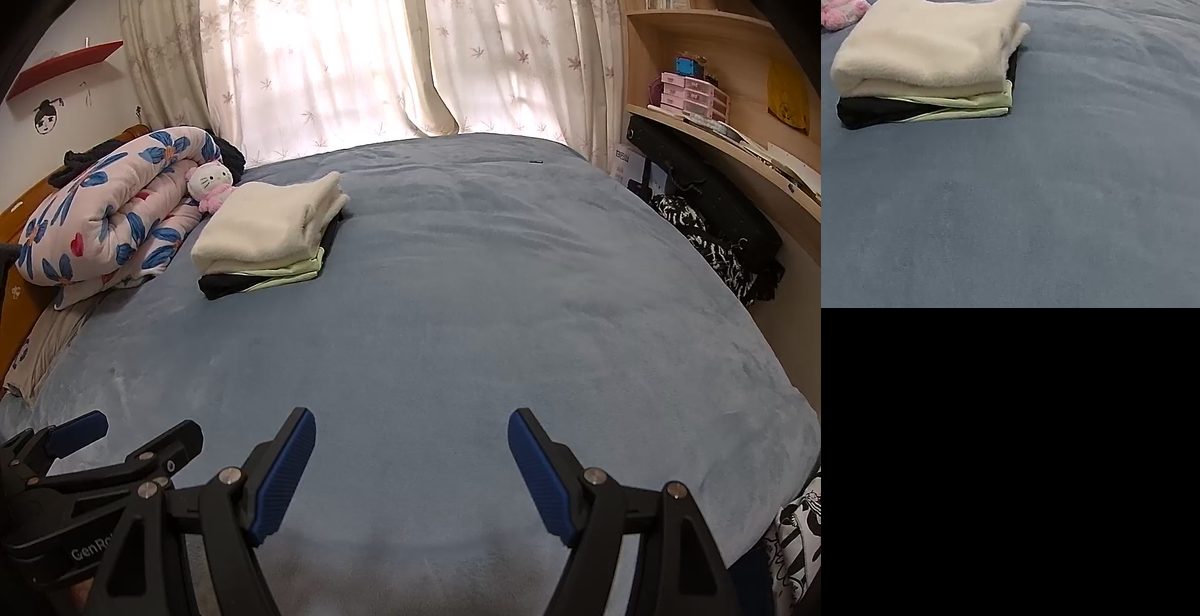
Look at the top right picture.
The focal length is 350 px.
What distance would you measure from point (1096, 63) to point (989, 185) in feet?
1.192

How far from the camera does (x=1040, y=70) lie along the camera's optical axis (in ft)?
1.941

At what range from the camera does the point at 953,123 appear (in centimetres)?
47.9

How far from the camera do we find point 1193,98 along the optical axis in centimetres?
55.8

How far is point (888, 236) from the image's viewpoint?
0.330 meters

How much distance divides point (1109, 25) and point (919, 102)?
1.695 feet

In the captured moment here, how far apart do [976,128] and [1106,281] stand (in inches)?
10.51

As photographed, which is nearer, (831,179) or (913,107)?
(831,179)

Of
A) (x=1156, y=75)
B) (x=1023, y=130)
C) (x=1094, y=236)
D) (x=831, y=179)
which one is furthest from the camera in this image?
(x=1156, y=75)

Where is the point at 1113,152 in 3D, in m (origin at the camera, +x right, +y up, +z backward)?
(0.130, 0.005, -0.433)

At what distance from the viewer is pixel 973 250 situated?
0.318 m

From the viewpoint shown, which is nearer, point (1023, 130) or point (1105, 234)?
point (1105, 234)

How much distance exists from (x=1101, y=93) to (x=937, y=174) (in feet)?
0.970

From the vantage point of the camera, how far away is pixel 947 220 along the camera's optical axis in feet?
1.137

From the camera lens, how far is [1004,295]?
0.920 ft

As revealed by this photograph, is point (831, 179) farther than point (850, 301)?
Yes

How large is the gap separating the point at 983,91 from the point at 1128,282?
31.5cm

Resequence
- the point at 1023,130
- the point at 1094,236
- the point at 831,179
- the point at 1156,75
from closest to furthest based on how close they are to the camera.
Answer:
the point at 1094,236, the point at 831,179, the point at 1023,130, the point at 1156,75

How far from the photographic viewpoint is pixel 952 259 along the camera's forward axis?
1.017 ft

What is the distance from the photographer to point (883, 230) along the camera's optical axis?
33.7cm

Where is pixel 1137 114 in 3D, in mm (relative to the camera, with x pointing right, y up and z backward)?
(189, 66, -501)

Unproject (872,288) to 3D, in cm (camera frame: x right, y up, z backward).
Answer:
(-12.8, -11.9, -28.2)

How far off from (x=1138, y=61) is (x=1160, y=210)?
0.389m
